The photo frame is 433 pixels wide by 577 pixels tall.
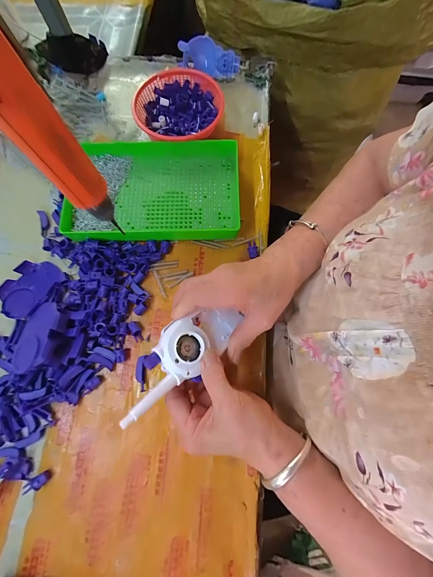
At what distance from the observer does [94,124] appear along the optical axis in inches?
16.34

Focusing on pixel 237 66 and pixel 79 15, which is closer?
pixel 237 66

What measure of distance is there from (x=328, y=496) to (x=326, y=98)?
0.62m

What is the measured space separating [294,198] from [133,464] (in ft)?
2.44

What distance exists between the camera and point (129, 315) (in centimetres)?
34.8

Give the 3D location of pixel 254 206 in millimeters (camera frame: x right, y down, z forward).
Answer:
(56, -124, 378)

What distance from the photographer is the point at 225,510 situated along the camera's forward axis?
293 millimetres

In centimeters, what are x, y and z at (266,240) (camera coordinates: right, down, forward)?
(7.0, -7.0, 36.0)

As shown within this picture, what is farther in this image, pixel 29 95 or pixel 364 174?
pixel 364 174

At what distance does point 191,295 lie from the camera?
0.853ft

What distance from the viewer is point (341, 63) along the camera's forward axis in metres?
0.44

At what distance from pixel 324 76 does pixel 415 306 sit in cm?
50.5

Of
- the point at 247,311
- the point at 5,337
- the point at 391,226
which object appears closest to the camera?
the point at 391,226

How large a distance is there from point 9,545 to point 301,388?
1.211 ft

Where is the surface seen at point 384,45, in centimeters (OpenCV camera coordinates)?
(28.2, -41.0, 41.6)

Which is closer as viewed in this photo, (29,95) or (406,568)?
(29,95)

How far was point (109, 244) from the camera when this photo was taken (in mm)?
360

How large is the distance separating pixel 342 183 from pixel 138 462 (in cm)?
42.1

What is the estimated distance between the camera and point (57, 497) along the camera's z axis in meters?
0.30

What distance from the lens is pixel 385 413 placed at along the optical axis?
18.0 centimetres

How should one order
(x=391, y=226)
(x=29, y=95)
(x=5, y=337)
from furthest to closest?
(x=5, y=337) > (x=391, y=226) > (x=29, y=95)

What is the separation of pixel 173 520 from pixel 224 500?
2.38 inches

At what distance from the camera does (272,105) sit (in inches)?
19.57
